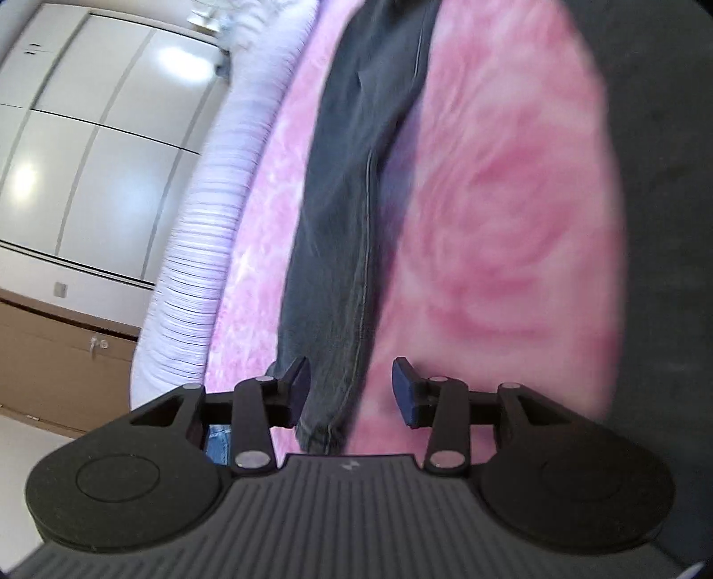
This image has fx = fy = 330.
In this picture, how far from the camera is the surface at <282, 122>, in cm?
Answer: Approximately 56.2 cm.
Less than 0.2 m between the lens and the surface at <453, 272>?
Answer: Yes.
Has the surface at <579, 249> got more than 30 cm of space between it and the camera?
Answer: No.
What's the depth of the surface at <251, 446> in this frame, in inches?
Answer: Approximately 2.6 in.
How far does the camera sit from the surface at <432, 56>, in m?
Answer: Approximately 0.204 m.
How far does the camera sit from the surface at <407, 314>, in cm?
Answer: Approximately 17.4 cm.
